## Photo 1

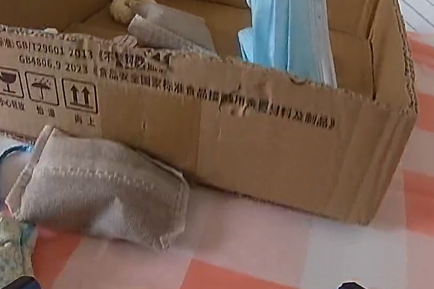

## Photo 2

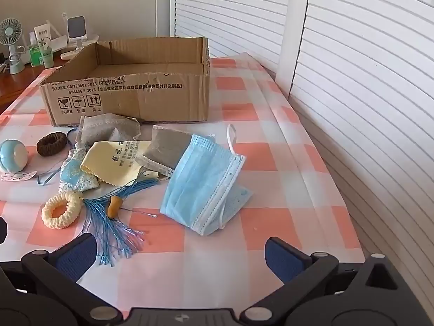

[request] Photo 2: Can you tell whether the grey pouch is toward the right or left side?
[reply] left
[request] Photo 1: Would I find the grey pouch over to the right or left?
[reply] left
